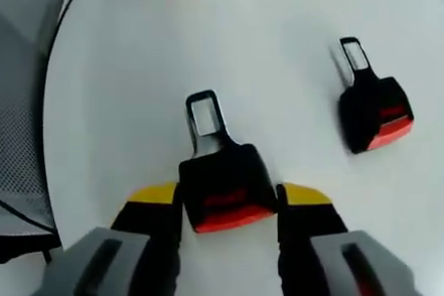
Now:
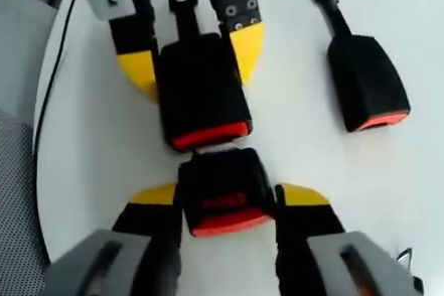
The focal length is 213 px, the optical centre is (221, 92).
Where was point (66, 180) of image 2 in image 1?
[82, 26]
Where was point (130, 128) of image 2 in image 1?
out of view
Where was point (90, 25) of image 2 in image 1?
out of view
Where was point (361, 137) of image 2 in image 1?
out of view
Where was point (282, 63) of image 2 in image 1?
out of view
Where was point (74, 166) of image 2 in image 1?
[89, 16]
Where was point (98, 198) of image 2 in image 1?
[103, 25]
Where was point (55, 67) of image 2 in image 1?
out of view
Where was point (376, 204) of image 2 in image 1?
[308, 8]
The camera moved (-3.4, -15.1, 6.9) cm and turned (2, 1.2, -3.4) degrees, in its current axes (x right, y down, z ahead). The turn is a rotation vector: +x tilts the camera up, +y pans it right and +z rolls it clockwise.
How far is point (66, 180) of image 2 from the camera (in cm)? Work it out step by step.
In image 1: (82, 26)
Lens distortion: too large to triangulate
Depth ~ 12.9 cm
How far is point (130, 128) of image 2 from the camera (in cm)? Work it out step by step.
In image 1: out of view, so can't triangulate
Depth ~ 14.6 cm
